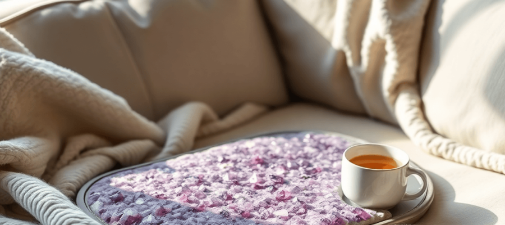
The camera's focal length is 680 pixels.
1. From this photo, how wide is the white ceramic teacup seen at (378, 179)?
about 0.102 m
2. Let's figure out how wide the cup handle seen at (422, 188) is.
about 0.026 m
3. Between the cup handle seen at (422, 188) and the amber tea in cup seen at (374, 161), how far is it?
about 0.068 m
